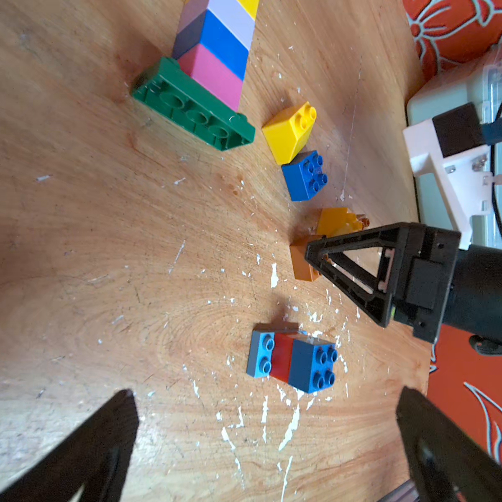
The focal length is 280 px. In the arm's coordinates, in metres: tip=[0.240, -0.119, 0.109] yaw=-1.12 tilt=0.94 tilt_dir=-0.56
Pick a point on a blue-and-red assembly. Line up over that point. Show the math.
Blue-and-red assembly: pixel (293, 359)
Going straight down, the gripper lands at: (139, 337)
Offset right in the image ~ 0.096 m
Offset up in the image ~ -0.031 m
Image right, in the arm's axes = (cos(yaw), sin(yaw)) = (cos(-1.12), sin(-1.12)) = (0.436, -0.900)
Image up, in the arm's axes = (-sin(yaw), cos(yaw)) = (0.900, 0.436)
Move = offset right * image right + offset up * image up = 0.096 * (0.436, -0.900) + (-0.031) * (0.900, 0.436) = (0.014, -0.100) m
New position = tip + move = (0.240, -0.119) + (0.014, -0.100) = (0.254, -0.219) m
Length of the move = sqrt(0.014**2 + (-0.100)**2) = 0.101 m
Lined up already (within 0.02 m)? 0.101 >= 0.02, so no
